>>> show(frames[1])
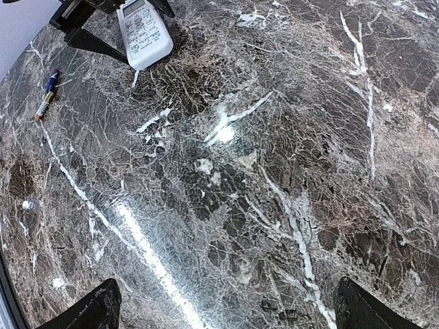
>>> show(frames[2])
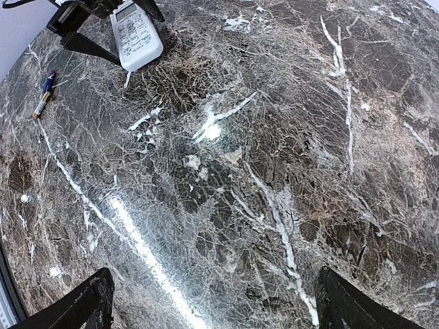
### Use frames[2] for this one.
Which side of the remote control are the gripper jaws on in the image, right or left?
right

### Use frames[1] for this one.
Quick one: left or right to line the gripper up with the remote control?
left

